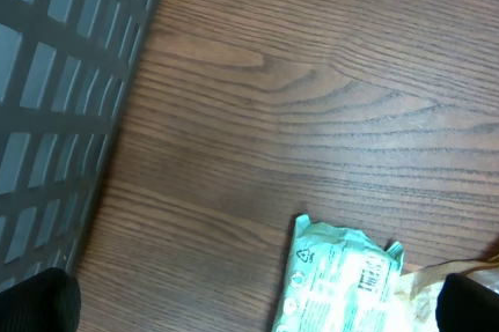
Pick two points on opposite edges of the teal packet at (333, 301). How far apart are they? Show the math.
True span ~ 7.0 cm
Endpoints: (284, 289), (384, 314)
Apparent span = sqrt((384 - 284)**2 + (314 - 289)**2) = 103 px
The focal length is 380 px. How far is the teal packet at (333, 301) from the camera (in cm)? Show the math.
Distance = focal length * true span / apparent span = 380 * 7.0 / 103 = 25.8 cm
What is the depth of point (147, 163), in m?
0.289
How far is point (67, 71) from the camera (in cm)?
19.1
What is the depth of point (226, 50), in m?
0.283
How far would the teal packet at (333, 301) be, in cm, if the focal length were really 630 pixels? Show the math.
Distance = focal length * true span / apparent span = 630 * 7.0 / 103 = 42.8 cm
